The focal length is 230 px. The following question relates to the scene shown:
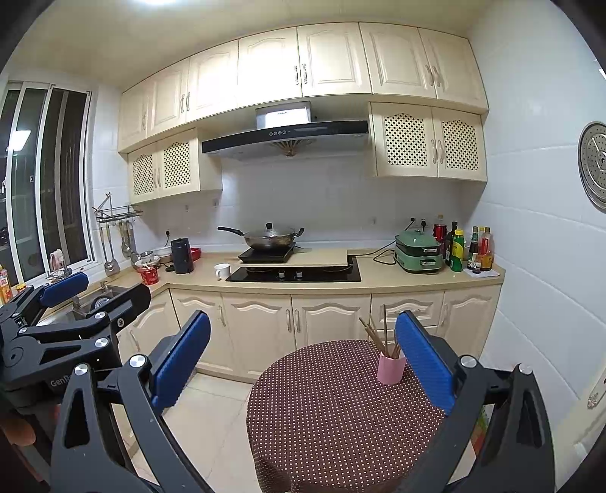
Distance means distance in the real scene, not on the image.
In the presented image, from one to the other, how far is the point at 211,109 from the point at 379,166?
103.0 cm

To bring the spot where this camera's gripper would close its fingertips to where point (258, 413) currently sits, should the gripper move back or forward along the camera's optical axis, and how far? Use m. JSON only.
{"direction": "forward", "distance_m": 0.373}

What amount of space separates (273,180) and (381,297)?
1.08 metres

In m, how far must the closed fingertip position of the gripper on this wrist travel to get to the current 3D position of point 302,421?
0.53

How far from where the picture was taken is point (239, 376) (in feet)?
4.54

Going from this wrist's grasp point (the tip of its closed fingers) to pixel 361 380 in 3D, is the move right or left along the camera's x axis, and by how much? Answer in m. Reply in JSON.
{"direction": "right", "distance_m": 0.178}

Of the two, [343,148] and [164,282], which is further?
[343,148]

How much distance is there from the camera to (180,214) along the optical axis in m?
1.80

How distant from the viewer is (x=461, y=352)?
1093 mm

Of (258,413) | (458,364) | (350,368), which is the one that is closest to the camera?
(458,364)

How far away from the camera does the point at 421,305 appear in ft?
3.50

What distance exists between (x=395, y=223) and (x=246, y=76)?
4.414 ft

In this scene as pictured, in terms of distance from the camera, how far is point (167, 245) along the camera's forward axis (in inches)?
73.93

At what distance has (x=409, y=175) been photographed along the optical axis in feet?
3.79

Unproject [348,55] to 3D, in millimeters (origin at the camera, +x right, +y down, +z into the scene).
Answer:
(250, -1035, 930)

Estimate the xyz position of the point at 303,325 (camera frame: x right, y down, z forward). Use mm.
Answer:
(7, 414, 1193)

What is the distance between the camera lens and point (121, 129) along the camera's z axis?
1261 millimetres

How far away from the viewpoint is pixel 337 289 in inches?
43.64

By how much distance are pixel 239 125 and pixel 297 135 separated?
61.2 cm

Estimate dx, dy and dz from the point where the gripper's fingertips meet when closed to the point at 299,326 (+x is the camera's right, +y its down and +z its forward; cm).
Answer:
(-1.3, 38.4, 106.9)

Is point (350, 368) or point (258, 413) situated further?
point (350, 368)

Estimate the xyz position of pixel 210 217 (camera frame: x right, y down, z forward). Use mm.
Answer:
(-728, -235, 1762)

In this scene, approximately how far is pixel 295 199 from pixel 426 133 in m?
0.98

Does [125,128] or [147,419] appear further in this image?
[125,128]

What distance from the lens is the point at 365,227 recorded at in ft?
5.18

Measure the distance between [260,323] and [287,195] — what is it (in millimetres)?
882

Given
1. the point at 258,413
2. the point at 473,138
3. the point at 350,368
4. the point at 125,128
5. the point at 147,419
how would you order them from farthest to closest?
the point at 125,128 > the point at 473,138 > the point at 350,368 > the point at 258,413 > the point at 147,419
